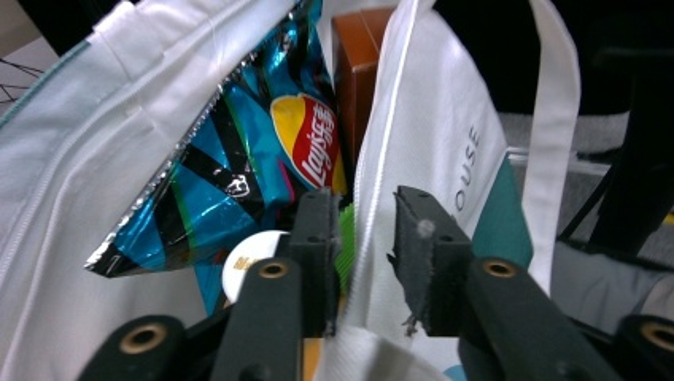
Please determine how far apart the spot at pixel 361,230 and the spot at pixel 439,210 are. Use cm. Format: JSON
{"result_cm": 2.3}
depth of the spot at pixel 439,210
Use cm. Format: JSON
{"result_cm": 8.7}
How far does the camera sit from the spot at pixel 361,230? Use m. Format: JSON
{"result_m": 0.099}
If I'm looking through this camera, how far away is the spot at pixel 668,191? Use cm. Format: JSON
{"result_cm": 36.7}
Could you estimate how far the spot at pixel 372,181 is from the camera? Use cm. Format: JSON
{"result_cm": 10.8}
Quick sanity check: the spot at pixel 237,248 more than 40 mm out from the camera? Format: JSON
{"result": true}
